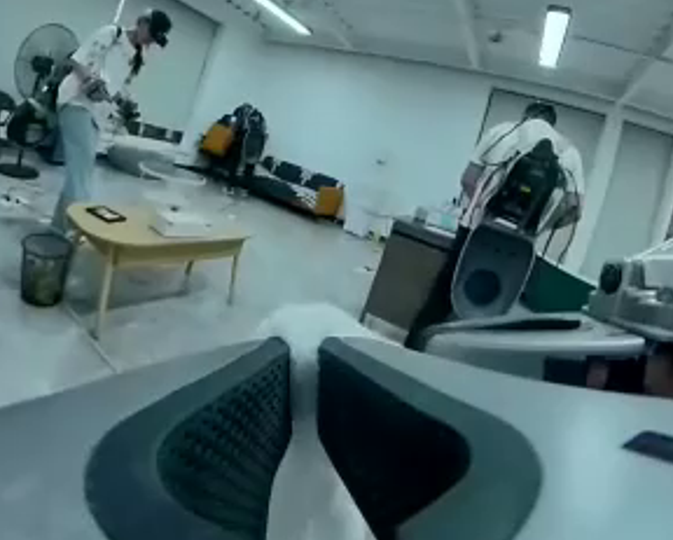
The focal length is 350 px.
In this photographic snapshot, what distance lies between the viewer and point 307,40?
482.1 centimetres

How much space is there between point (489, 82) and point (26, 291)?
524.9 cm

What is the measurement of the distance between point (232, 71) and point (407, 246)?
4.936 meters

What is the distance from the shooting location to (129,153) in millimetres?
3718

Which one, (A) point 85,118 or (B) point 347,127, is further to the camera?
(B) point 347,127

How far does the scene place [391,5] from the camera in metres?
3.258

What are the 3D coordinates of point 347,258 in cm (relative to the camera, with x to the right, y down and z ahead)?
(11.4, -12.0, 382.4)

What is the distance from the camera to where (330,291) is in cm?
283.8

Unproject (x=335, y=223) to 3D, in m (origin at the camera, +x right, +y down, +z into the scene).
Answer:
(-0.011, -0.697, 5.364)

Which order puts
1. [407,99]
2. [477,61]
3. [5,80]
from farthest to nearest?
1. [407,99]
2. [477,61]
3. [5,80]

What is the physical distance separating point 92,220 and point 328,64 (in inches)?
186.39

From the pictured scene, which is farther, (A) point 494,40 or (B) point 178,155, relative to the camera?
(B) point 178,155

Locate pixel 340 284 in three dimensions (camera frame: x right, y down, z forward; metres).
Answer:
(0.031, 0.120, 3.051)

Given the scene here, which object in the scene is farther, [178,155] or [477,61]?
[178,155]

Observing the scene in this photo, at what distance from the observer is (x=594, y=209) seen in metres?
3.869

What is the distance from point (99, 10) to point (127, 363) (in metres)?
4.351

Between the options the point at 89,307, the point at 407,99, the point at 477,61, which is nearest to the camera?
the point at 89,307

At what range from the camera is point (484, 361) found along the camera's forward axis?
166 mm

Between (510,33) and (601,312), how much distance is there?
421.9 centimetres

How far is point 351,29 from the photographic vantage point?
14.112 ft

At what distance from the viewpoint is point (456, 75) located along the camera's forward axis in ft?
14.178

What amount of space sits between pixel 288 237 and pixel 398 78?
2.872m

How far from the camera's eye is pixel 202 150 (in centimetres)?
531.0
